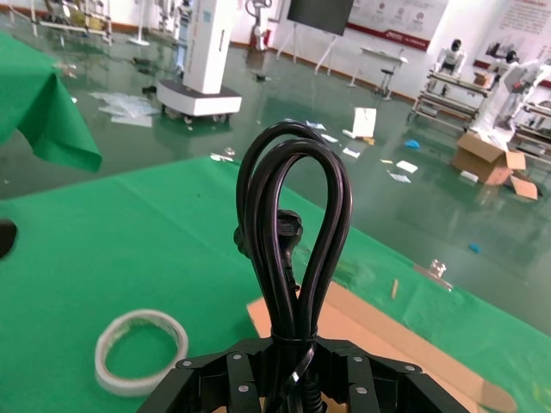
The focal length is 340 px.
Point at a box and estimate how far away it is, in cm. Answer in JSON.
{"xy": [480, 158], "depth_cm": 364.6}
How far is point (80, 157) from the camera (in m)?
1.180
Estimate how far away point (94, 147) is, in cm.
117.2
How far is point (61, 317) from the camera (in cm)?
36.8
